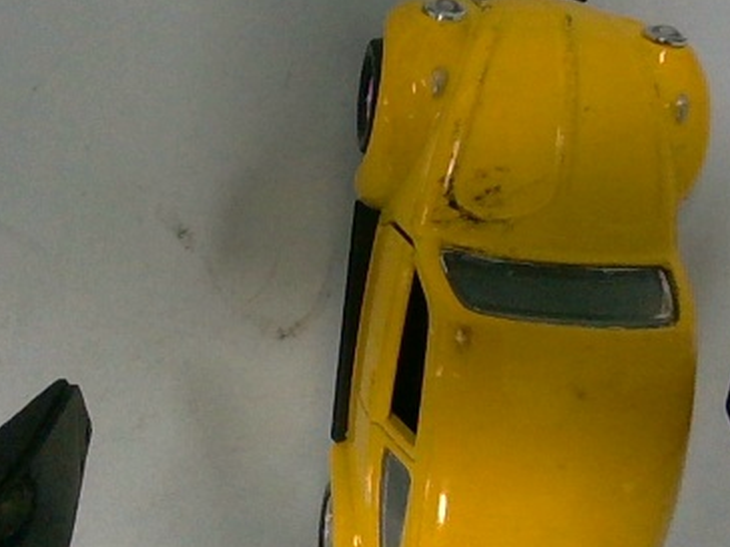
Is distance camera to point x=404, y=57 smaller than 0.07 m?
No
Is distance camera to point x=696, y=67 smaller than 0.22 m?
Yes
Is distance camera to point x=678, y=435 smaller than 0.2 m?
Yes
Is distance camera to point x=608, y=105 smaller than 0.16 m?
Yes
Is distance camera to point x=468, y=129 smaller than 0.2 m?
Yes
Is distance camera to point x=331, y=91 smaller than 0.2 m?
Yes
